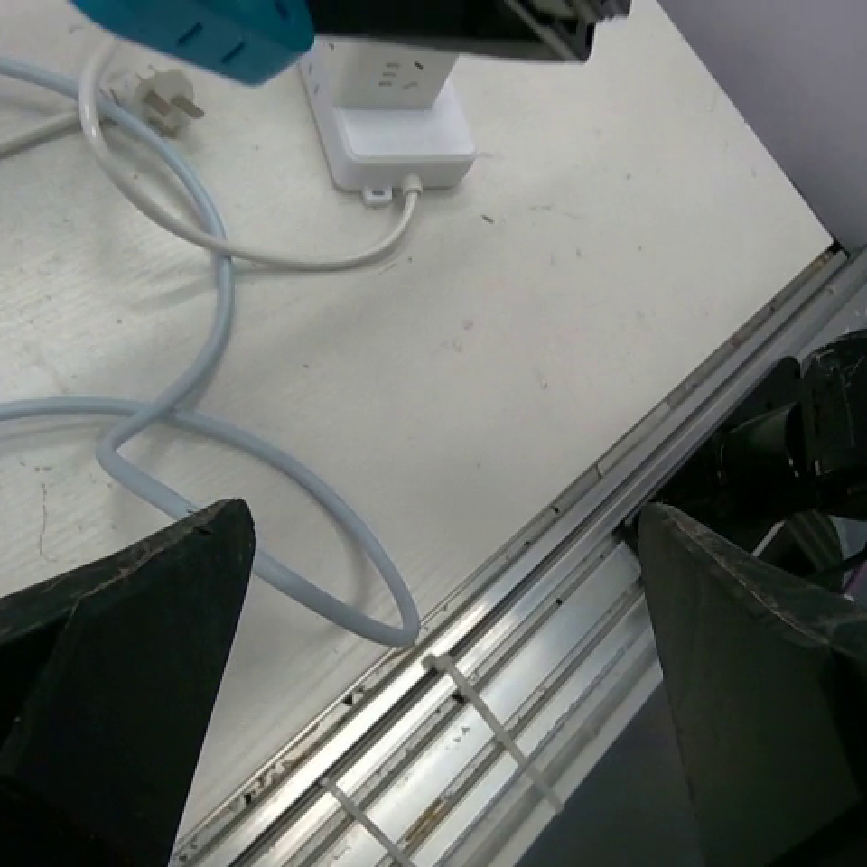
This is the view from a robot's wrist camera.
If someone wants the gripper to back off from the blue socket block at pixel column 242, row 40, which way, right or left, should they move it in the camera's view?
Right
A robot ignoring depth compares the image sizes of the white power strip and the blue socket block at pixel column 242, row 40. Would it overestimate or underestimate the true size of the white power strip relative to the blue socket block at pixel column 242, row 40?
Underestimate
Where would the blue socket block at pixel column 242, row 40 land, bottom or top, once the image is given a quarter-turn counterclockwise?
Bottom
If you ran a tape measure from the lens to each object, which of the blue socket block at pixel column 242, row 40 or the white power strip would give the larger reading?
The white power strip
